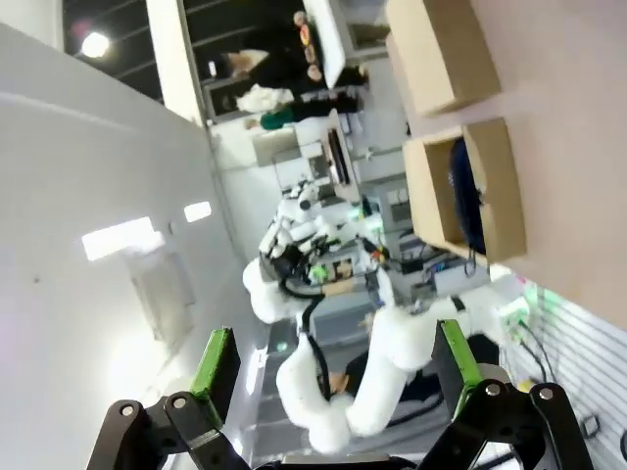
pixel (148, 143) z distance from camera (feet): 11.8
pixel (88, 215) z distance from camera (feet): 7.3
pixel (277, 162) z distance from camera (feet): 19.2
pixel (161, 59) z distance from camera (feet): 16.8
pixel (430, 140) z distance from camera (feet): 2.1
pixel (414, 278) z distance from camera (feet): 8.6
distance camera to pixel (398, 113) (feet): 11.3
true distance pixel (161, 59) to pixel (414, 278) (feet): 17.6
